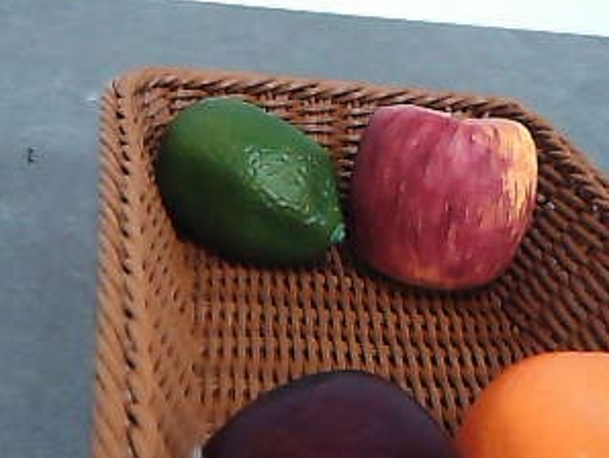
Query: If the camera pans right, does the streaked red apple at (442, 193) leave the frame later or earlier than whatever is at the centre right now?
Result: later
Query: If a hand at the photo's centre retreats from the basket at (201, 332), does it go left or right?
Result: right
